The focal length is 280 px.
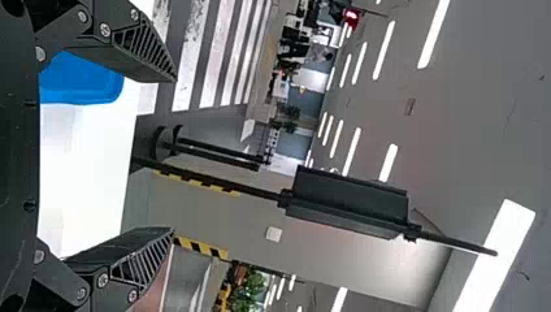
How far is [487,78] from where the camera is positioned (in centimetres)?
251.7

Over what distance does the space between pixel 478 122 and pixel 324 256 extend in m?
1.820

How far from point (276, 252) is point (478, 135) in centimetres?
205.1

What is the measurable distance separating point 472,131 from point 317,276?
1917mm

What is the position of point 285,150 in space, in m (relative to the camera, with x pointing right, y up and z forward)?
(0.342, 0.162, 10.635)

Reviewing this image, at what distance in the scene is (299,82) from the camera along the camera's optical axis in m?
10.341

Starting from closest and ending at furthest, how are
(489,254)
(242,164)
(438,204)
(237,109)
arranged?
(489,254), (242,164), (438,204), (237,109)

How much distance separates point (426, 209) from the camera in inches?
116.13

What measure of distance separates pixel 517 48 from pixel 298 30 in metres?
6.245

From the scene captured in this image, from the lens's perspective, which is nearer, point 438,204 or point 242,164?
point 242,164

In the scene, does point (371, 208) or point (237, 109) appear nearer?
point (371, 208)

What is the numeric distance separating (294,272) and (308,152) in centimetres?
842.7

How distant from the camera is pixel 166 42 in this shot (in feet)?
6.682

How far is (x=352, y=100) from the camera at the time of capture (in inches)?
303.18

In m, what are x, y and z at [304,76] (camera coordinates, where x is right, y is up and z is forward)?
(1.042, 2.863, 10.260)

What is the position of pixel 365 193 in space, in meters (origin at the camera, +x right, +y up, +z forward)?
(0.539, -0.233, 1.691)

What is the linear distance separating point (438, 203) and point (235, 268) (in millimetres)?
7536

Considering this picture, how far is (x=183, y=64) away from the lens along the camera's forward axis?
2.434 meters

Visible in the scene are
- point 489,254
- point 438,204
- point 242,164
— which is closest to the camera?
point 489,254

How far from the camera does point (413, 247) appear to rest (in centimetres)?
240.7

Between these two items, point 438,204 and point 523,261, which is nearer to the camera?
point 523,261

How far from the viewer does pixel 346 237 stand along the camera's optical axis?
95.07 inches

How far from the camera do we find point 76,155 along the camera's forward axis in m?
0.397
